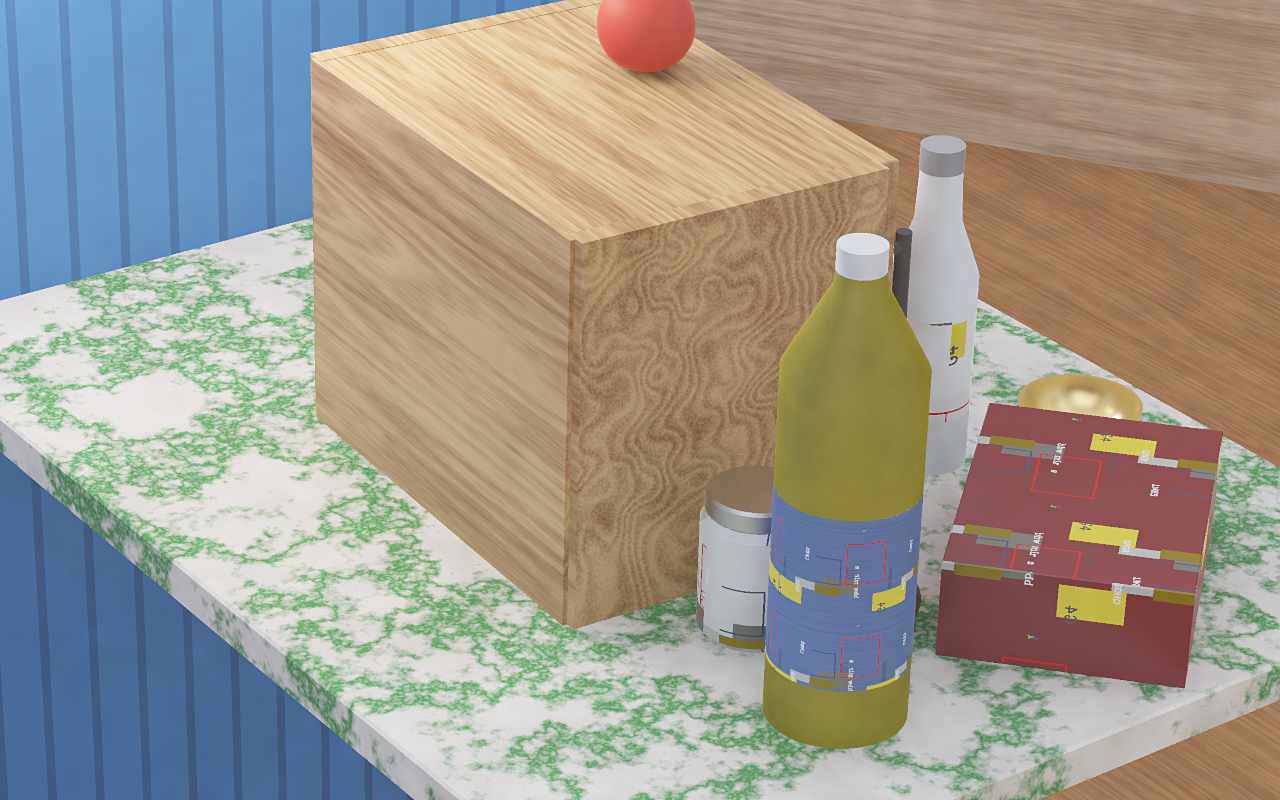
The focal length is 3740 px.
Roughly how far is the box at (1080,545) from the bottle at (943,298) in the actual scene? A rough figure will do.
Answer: about 0.2 m
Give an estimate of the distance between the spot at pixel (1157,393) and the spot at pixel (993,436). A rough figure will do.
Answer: about 1.9 m
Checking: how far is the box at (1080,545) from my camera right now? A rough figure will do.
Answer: about 2.3 m
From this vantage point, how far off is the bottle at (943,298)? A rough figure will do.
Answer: about 2.5 m
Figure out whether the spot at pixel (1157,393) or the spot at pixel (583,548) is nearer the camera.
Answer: the spot at pixel (583,548)
